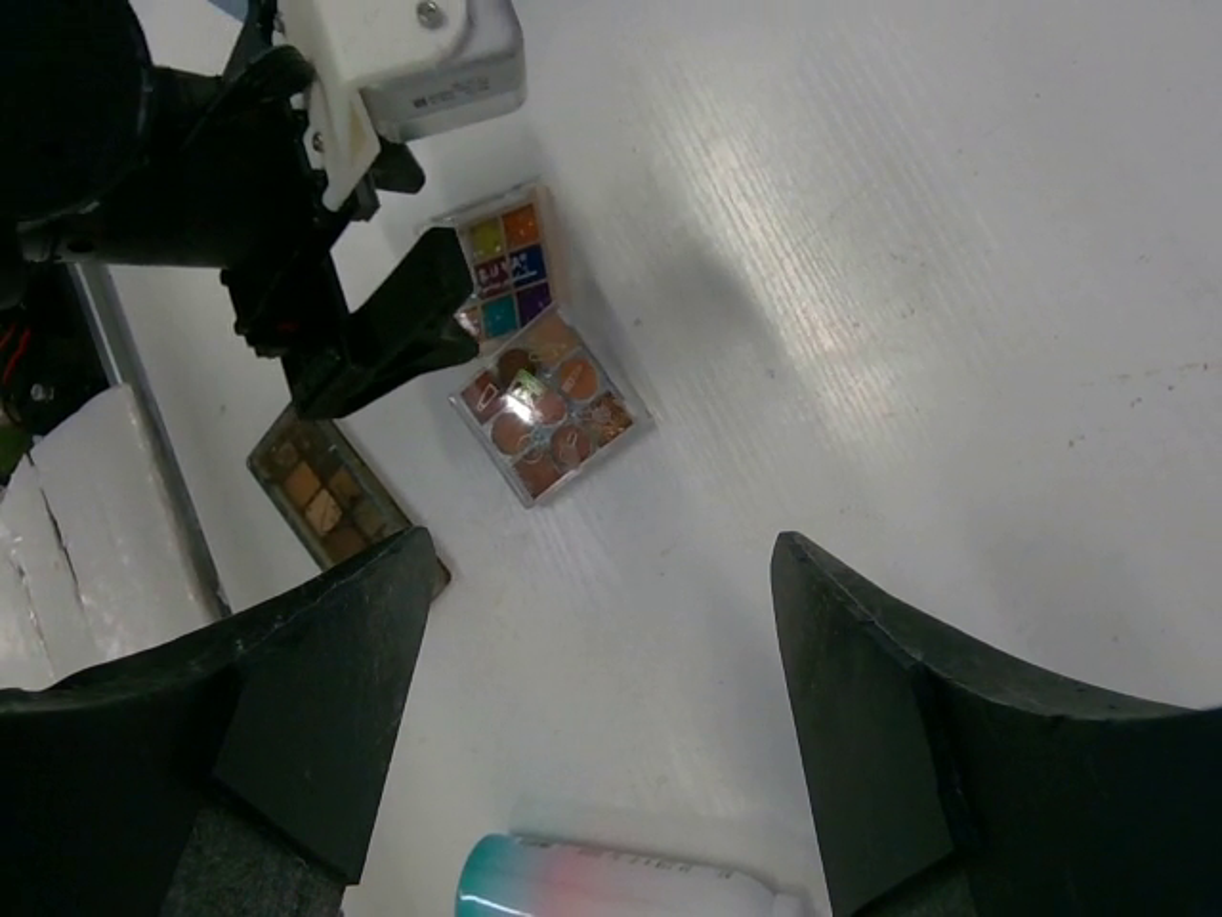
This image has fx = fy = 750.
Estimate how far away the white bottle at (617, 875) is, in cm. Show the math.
True span: about 11.7 cm
Endpoints: (463, 875), (747, 875)
Span in pixels = 747 - 463 = 284 px
Distance from the camera = focal length * true span / span in pixels = 750 * 11.7 / 284 = 30.9 cm
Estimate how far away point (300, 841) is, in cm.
9.3
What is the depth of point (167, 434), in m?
0.442
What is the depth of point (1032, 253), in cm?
27.6
